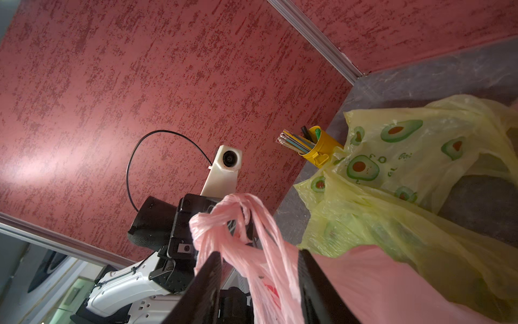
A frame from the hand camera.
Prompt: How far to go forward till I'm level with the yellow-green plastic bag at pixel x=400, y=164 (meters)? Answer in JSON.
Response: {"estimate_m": 0.256}

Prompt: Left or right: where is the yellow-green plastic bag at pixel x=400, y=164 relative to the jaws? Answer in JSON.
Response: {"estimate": "right"}

